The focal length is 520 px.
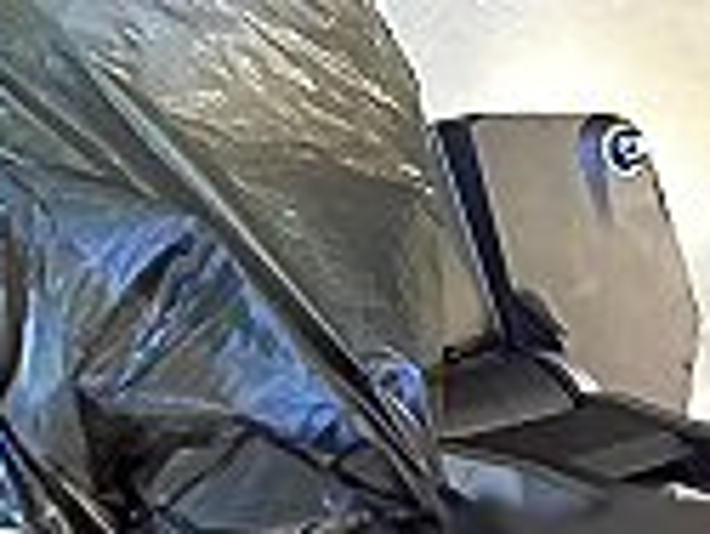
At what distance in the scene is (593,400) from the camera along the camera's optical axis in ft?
1.32

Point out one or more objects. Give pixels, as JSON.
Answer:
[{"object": "black trash bag", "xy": [184, 269]}]

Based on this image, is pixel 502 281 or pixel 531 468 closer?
pixel 531 468

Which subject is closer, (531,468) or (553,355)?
(531,468)

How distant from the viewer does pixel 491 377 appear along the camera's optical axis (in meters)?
0.41

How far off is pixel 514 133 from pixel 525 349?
22.8 cm

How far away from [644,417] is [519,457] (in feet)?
0.34

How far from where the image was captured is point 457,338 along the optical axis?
52.0 centimetres

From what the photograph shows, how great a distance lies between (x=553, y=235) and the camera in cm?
55.2

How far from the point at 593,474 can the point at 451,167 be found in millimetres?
362

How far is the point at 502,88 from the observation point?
907 mm

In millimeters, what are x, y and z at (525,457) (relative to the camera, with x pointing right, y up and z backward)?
(94, -107, -296)

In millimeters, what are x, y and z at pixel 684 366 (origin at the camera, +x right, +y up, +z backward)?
(350, -106, -577)

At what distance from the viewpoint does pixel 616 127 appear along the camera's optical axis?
1.943ft

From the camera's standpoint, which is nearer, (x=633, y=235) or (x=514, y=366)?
(x=514, y=366)

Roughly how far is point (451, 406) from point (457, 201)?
247mm

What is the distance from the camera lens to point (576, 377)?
1.389 ft

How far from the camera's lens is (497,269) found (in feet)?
1.74
